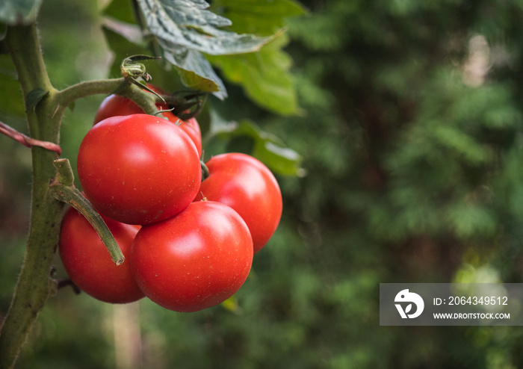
depth of the tomato stem at (x=82, y=206) = 337 mm.
the red tomato at (x=193, y=258) depth value = 345 mm.
the surface at (x=160, y=128) camera range = 338 mm.
